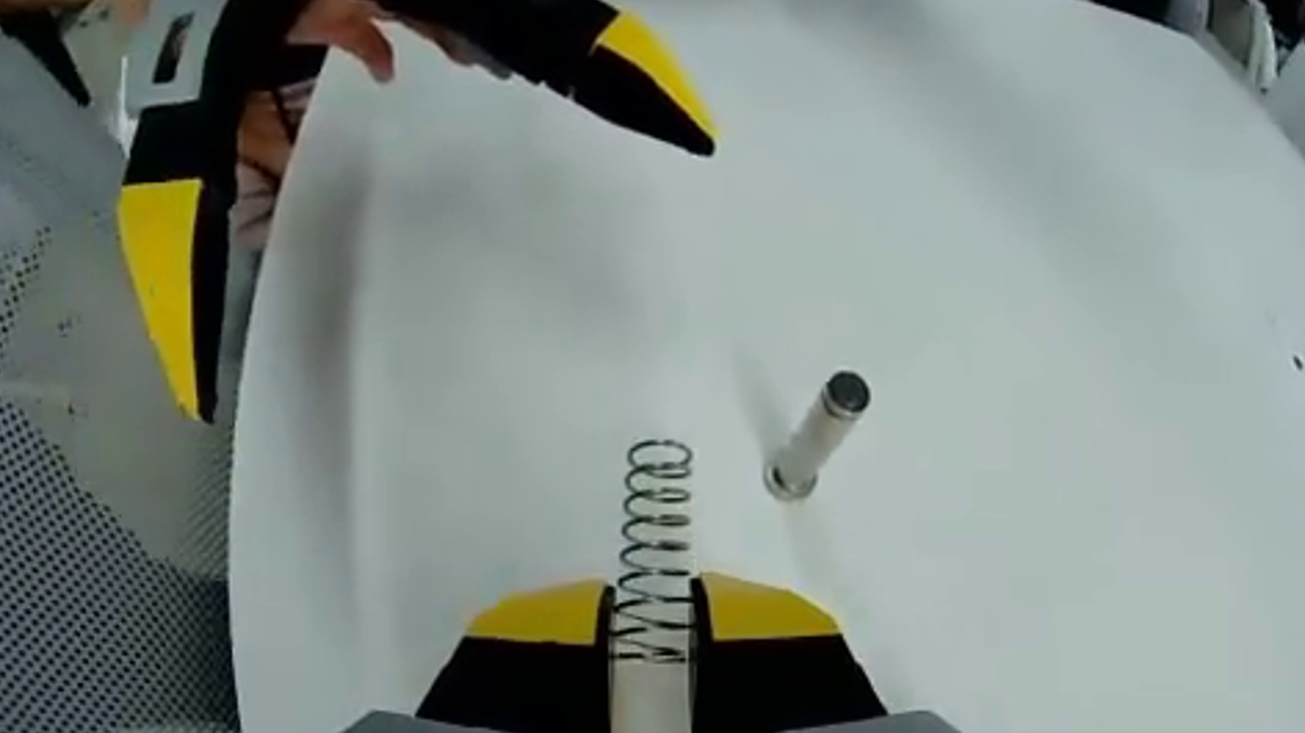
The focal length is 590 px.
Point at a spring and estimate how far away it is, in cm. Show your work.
Location: (653, 460)
Edge pixels: (622, 549), (689, 552)
Size in pixels = √((689 − 622)² + (552 − 549)²) = 67 px
Real size ≈ 2.0 cm
Distance = focal length × real size / size in pixels = 590 × 2.0 / 67 = 17.6 cm
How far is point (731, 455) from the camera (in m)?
0.183
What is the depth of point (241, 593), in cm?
14.8
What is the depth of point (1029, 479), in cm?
17.5
